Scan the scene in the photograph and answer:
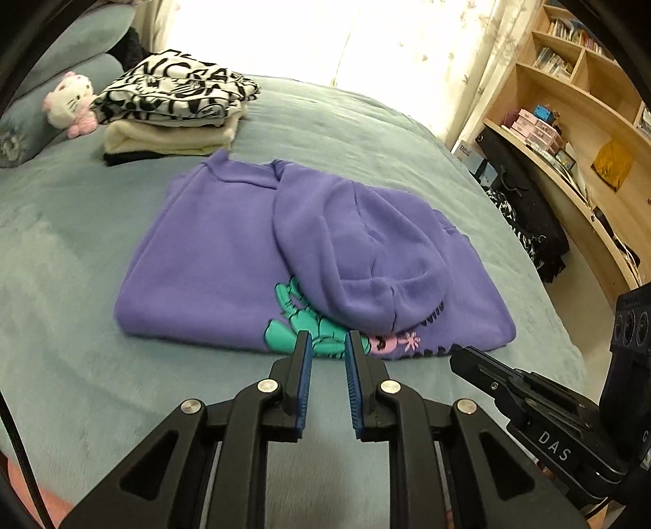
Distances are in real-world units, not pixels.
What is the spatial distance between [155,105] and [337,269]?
406 mm

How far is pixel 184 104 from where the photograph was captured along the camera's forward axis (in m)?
0.29

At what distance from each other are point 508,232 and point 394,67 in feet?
3.44

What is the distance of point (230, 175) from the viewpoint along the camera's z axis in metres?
0.32

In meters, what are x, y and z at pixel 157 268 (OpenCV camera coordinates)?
(-0.155, -0.008, 0.196)

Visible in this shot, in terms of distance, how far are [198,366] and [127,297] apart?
0.09 m

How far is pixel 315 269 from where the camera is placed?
9.22 inches

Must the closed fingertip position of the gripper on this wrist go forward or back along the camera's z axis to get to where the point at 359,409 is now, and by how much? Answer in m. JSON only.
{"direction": "back", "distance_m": 0.059}

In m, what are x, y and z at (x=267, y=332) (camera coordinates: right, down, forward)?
(-0.047, 0.045, 0.198)

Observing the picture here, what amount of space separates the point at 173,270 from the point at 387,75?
1.41 m

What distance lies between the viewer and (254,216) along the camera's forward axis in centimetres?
28.4

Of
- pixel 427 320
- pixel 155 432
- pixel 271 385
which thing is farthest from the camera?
pixel 427 320

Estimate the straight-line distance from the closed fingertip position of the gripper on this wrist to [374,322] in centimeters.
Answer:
9.5

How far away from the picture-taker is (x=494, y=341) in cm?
29.2

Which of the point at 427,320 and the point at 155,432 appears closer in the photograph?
the point at 155,432

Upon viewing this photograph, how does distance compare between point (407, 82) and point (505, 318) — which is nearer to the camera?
point (505, 318)

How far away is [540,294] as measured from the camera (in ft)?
1.54

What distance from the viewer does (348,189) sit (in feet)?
1.15

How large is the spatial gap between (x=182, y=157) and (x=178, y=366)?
1.225 feet

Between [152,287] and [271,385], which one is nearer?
[271,385]

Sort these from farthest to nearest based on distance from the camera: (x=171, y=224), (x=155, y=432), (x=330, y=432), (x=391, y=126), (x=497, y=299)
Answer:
1. (x=391, y=126)
2. (x=497, y=299)
3. (x=171, y=224)
4. (x=330, y=432)
5. (x=155, y=432)

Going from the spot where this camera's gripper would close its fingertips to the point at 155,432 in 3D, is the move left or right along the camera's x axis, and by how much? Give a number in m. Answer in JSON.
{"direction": "left", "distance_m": 0.049}

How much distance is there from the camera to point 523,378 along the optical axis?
0.375 ft

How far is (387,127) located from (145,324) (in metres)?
0.95

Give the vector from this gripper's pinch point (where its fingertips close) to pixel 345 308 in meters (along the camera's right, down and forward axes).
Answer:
(0.018, -0.008, 0.084)

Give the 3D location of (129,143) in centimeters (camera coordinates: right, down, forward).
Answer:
(-36.3, -24.7, 30.8)

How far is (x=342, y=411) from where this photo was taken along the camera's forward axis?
7.58 inches
